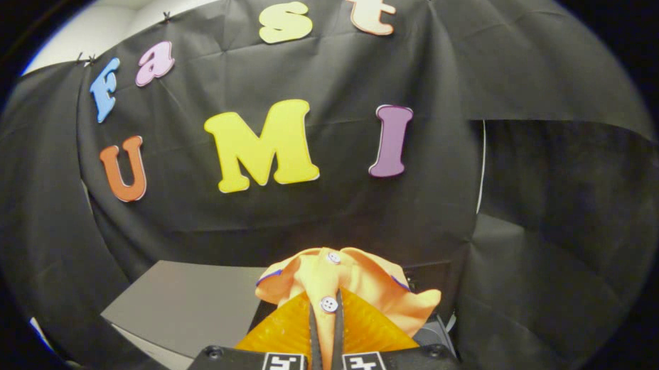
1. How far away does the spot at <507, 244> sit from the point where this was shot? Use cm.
Estimated at 58.0 cm.
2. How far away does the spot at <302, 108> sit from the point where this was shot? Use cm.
69.8 cm from the camera.
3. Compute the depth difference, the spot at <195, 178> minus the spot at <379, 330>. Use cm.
Approximately 65.2 cm.
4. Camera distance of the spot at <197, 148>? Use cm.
70.8 cm.
